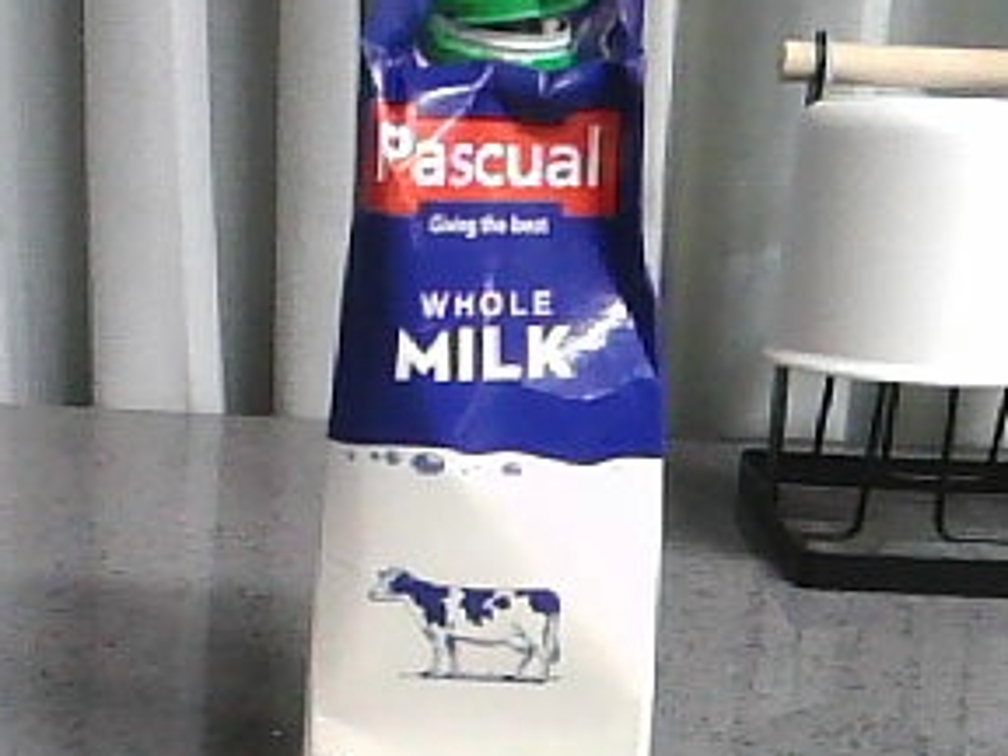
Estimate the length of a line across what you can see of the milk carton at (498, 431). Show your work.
Physical span ≈ 6.5 cm
Opposite edges: (329, 421), (664, 442)
Span in pixels = √((664 - 329)² + (442 - 421)²) = 336 px
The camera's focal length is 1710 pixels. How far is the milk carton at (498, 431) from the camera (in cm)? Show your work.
Depth = focal length · physical span / span in pixels = 1710 · 6.5 / 336 = 33.1 cm
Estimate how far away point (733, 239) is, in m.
0.757
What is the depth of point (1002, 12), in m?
0.738
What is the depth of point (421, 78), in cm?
31.6
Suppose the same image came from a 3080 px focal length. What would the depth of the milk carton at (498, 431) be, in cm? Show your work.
Depth = focal length · physical span / span in pixels = 3080 · 6.5 / 336 = 59.6 cm
